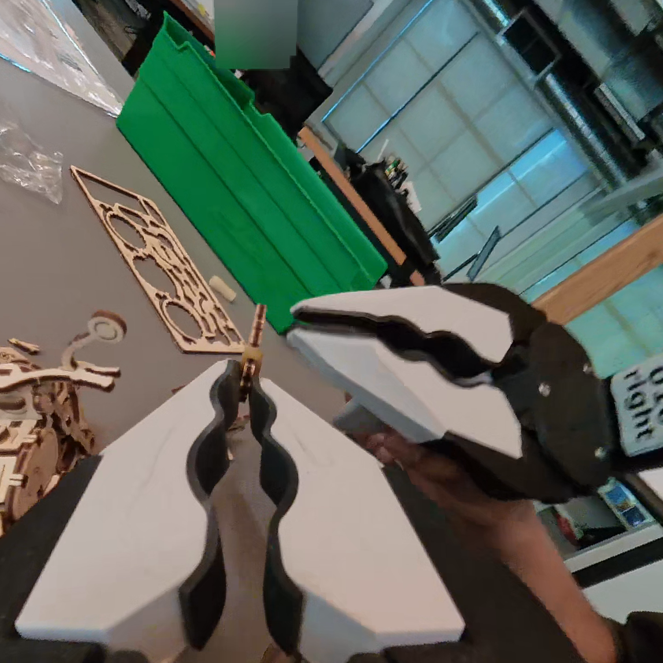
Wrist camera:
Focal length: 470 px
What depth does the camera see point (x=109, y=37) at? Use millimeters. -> Roughly 3864 mm
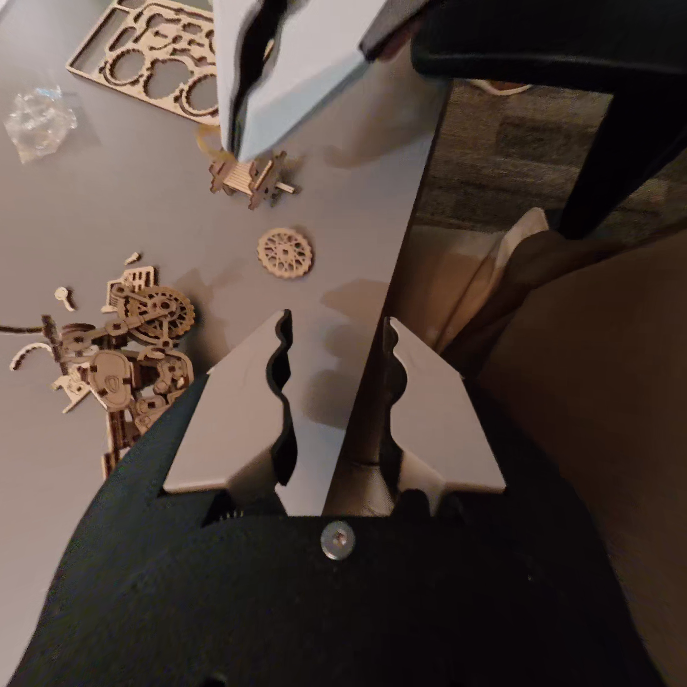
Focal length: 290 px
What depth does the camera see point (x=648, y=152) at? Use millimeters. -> Roughly 216 mm
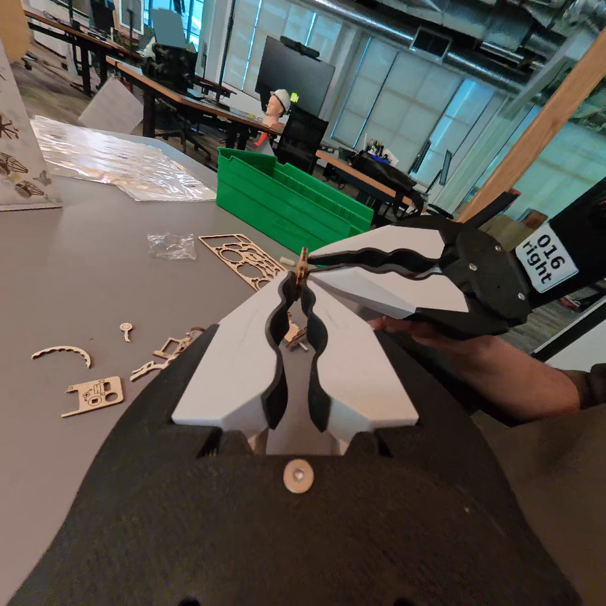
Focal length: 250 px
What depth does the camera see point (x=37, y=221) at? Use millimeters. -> Roughly 285 mm
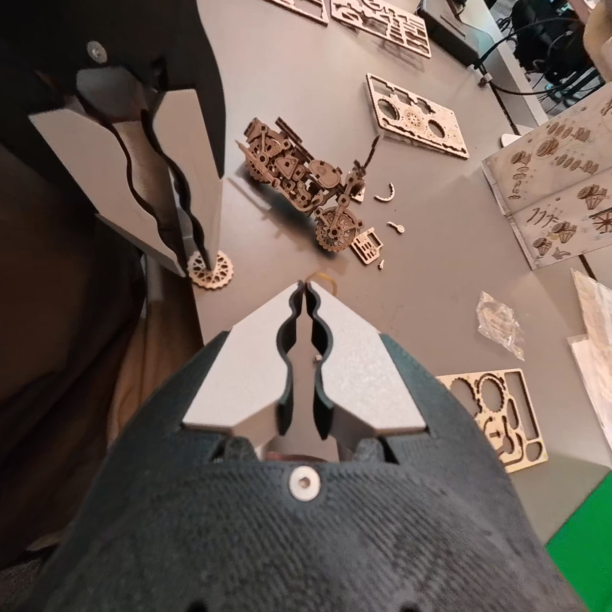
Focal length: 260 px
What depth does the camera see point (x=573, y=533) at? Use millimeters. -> Roughly 231 mm
